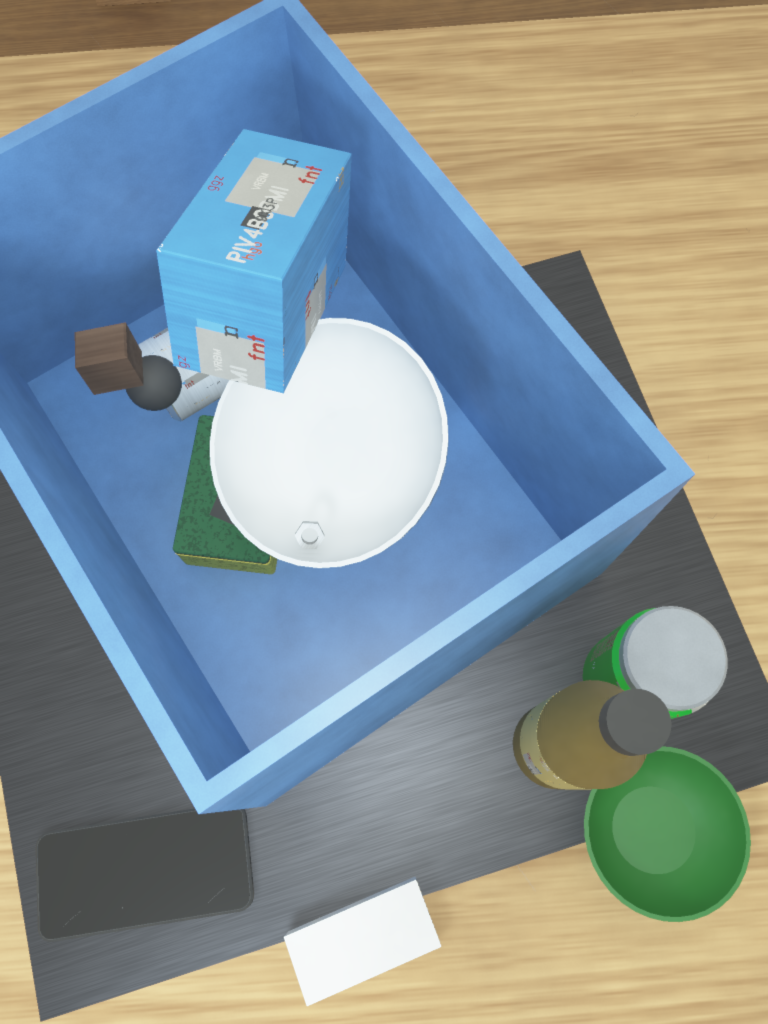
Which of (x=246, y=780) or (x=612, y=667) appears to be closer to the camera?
(x=246, y=780)

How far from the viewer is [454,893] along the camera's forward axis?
601 millimetres

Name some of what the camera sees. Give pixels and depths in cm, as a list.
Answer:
- jar (663,658): 53.1 cm
- block (108,358): 57.4 cm

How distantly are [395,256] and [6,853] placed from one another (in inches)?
19.85

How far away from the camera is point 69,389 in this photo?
717 mm

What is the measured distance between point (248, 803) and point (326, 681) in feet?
0.454

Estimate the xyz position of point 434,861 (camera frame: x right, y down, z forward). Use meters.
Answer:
(0.035, 0.242, 0.607)

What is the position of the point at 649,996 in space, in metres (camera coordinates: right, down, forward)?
(0.176, 0.320, 0.580)

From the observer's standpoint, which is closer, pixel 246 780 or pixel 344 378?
pixel 246 780

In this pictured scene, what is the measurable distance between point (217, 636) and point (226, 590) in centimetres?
3.5

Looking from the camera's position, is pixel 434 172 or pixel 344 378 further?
pixel 344 378

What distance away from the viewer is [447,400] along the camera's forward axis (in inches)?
27.91

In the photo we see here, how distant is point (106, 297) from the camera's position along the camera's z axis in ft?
2.261

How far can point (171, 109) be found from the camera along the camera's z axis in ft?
1.880

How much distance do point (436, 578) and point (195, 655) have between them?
188 mm

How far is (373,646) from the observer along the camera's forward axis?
0.650 metres

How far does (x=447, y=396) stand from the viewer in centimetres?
71.0

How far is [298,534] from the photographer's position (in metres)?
0.544
